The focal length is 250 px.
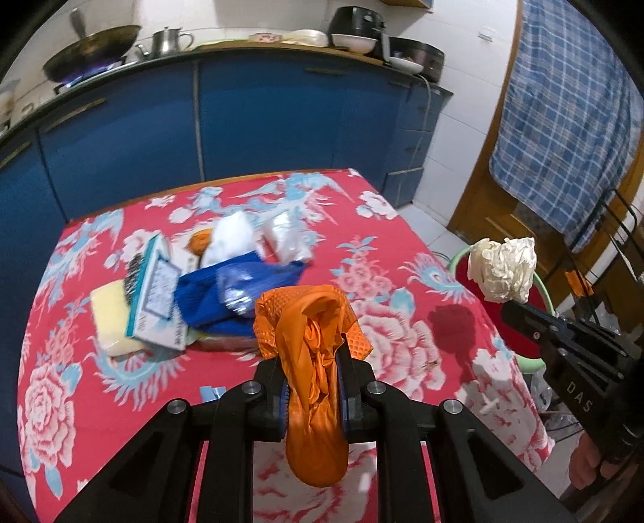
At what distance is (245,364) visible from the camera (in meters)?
0.184

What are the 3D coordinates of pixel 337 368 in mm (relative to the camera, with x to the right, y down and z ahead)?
(8, 37, 92)

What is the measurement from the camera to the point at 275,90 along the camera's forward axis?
0.507 m

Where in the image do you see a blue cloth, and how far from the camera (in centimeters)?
[199,295], 15.8 centimeters

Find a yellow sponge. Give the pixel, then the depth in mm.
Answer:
[108, 317], 164 mm

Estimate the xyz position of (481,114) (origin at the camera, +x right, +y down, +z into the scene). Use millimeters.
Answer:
(842, -825, 861)

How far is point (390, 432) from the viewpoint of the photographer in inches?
2.21

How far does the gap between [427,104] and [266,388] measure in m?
1.314

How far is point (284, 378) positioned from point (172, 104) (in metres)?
0.584

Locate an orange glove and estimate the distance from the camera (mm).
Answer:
(312, 342), 96 mm

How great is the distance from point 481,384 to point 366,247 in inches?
7.94

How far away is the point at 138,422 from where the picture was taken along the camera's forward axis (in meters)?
0.133

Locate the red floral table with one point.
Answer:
[402,334]

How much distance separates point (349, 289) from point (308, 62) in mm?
638

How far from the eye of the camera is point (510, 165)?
2.824ft

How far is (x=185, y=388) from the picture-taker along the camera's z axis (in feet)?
0.530

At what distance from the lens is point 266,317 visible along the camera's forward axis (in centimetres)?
11.6

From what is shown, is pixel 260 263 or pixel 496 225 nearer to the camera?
pixel 260 263

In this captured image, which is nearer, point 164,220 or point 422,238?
point 164,220

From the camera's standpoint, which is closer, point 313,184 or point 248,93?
point 313,184

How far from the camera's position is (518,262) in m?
0.128
